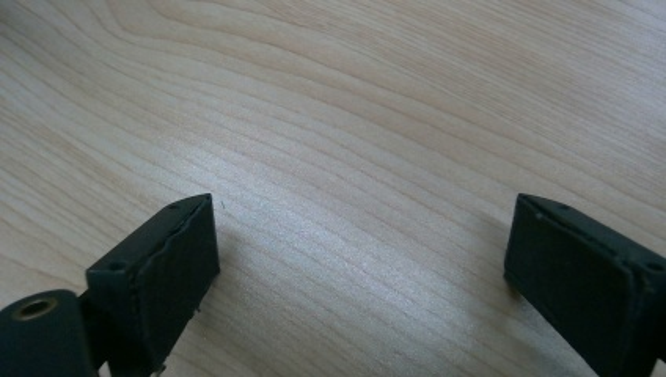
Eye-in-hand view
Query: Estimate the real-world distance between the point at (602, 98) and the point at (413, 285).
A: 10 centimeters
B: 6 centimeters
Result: A: 10 centimeters
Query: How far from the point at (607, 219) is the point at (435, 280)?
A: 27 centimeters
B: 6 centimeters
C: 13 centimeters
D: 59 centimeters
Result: B: 6 centimeters
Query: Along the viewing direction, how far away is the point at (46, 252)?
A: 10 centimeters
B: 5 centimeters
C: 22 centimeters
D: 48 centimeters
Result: A: 10 centimeters
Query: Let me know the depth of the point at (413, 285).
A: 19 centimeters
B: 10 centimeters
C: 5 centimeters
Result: B: 10 centimeters
